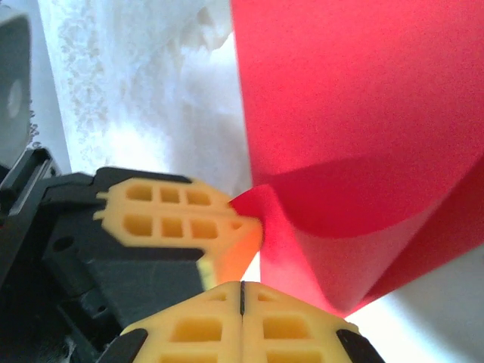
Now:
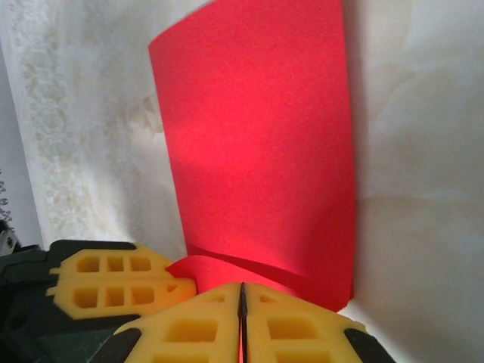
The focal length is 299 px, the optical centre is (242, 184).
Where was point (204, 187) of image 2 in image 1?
[281, 102]
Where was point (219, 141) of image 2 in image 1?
[309, 29]
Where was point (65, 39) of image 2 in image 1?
out of view
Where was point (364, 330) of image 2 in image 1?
on the gripper
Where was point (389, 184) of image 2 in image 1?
out of view
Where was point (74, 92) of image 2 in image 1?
[113, 37]
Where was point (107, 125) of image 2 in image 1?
[151, 62]
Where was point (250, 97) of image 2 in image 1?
out of view
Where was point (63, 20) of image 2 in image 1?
out of view
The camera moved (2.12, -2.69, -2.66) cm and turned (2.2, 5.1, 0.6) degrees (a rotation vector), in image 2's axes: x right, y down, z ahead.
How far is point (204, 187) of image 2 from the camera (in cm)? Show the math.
Match in image 1: (281, 102)
Lens distortion: small
Without the rotation = (281, 102) rotated by (-2.2, -5.1, -0.6) degrees = (253, 115)
Disparity in y = 115 - 187 = -72 px
Pixels from centre = 115 - 184 = -69 px
Depth = (focal length × move down - pixels from centre × move ahead) / disparity = (299 × (-2.69) - (-69) × (-2.66)) / (-72) = (-804.31 - 183.54) / (-72) = -987.85 / (-72) = 13.7 cm
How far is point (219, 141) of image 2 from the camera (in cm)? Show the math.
Match in image 1: (309, 29)
Lens distortion: small
Without the rotation = (309, 29) rotated by (-2.2, -5.1, -0.6) degrees = (279, 45)
Disparity in y = 45 - 141 = -96 px
Pixels from centre = 45 - 184 = -139 px
Depth = (focal length × move down - pixels from centre × move ahead) / disparity = (299 × (-2.69) - (-139) × (-2.66)) / (-96) = (-804.31 - 369.74) / (-96) = -1174.05 / (-96) = 12.2 cm
